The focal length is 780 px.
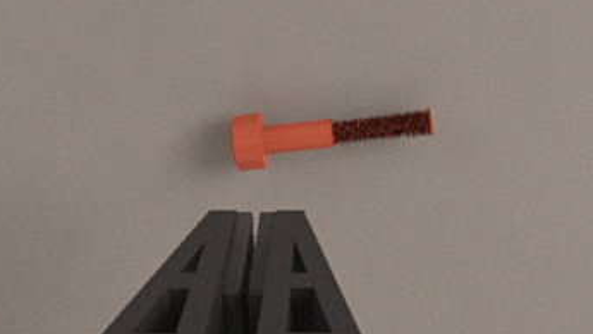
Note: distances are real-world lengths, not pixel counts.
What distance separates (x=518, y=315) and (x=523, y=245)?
19 millimetres

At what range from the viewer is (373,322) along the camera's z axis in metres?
0.185

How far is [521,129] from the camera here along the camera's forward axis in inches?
6.34

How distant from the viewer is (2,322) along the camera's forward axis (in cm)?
18.7

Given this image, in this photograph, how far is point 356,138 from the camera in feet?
0.507

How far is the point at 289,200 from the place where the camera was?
170 millimetres

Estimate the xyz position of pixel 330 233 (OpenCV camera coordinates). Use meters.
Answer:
(0.008, 0.014, 0.174)

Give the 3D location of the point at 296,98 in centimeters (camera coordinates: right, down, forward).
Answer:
(0.0, -1.4, 15.9)

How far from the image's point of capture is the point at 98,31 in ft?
0.505

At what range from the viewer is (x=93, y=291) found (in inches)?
7.18

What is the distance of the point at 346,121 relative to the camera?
0.504 feet

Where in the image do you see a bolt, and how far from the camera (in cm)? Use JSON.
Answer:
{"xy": [315, 135], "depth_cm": 15.4}
